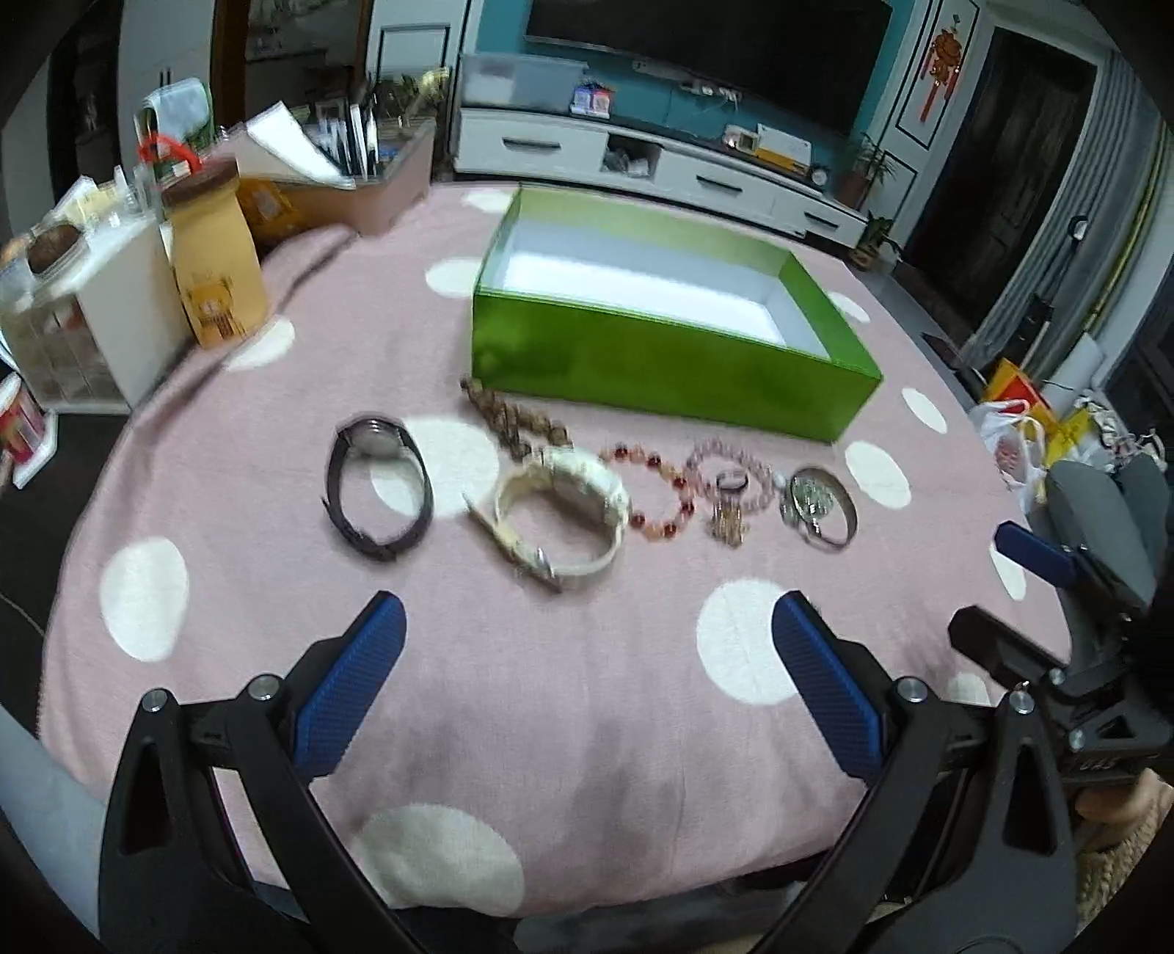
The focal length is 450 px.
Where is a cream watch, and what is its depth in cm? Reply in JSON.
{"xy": [580, 478], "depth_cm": 20.4}
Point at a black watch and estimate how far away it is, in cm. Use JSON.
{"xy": [376, 439], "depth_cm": 21.2}
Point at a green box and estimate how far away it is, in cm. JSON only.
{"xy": [658, 329], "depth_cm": 23.9}
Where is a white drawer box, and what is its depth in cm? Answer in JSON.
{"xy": [495, 144], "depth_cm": 144.6}
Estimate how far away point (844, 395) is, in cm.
27.5
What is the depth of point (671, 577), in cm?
22.2
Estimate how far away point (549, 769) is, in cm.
15.3
